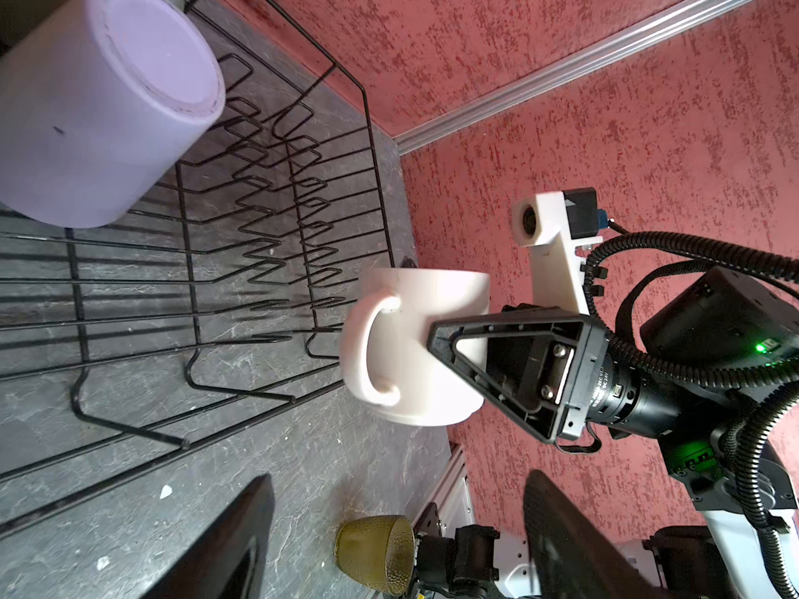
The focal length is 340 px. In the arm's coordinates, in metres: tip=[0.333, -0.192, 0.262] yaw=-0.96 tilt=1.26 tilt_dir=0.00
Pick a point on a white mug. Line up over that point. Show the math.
White mug: pixel (393, 376)
Going straight down, the gripper lands at: (30, 482)
Offset right in the picture ≈ 0.060 m
Offset up in the picture ≈ 0.046 m
Picture right, in the arm's axes = (cos(yaw), sin(yaw)) = (cos(-0.96), sin(-0.96)) = (0.574, -0.819)
Picture up, in the arm's axes = (-sin(yaw), cos(yaw)) = (0.819, 0.574)
Move = offset right × picture right + offset up × picture up = 0.060 × (0.574, -0.819) + 0.046 × (0.819, 0.574) = (0.072, -0.023) m
Target = tip + move = (0.333, -0.192) + (0.072, -0.023) = (0.405, -0.215) m
Length of the move = √(0.072² + (-0.023)²) = 0.076 m
Lined up to begin with (within 0.02 m)? 0.076 ≥ 0.02, so no
